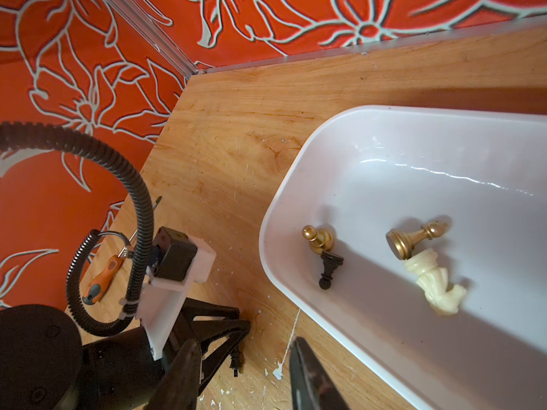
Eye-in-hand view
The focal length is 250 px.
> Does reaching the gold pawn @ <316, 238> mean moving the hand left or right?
right
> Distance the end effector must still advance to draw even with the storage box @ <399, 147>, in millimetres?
164 mm
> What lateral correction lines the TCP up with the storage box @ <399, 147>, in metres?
0.137 m right
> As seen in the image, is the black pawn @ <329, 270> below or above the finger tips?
above
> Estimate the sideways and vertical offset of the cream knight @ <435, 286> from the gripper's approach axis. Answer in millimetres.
136 mm right / 40 mm down
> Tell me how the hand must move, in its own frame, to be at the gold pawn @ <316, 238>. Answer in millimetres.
66 mm right / 42 mm down / 142 mm forward
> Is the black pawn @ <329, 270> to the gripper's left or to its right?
right
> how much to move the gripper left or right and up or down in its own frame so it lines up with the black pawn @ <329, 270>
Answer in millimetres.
77 mm right / 66 mm down
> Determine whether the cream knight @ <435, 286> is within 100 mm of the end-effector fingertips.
no
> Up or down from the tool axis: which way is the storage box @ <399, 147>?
up
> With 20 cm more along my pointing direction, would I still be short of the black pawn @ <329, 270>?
no
